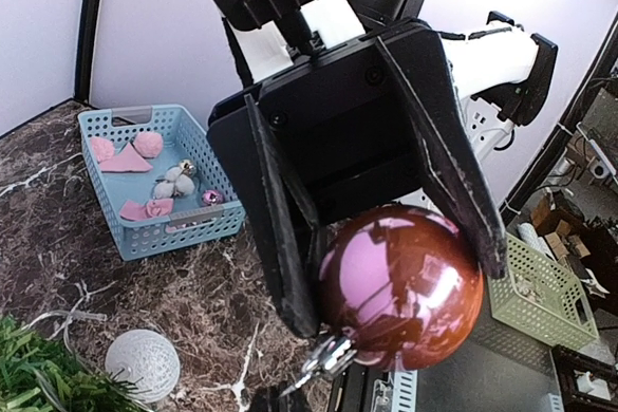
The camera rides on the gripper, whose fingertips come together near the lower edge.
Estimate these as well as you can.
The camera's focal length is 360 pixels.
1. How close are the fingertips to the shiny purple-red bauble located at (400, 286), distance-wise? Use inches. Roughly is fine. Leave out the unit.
2
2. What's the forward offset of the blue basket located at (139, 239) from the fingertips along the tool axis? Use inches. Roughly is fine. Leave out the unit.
13
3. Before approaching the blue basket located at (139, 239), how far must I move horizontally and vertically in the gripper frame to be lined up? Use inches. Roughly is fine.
left by 7, down by 5
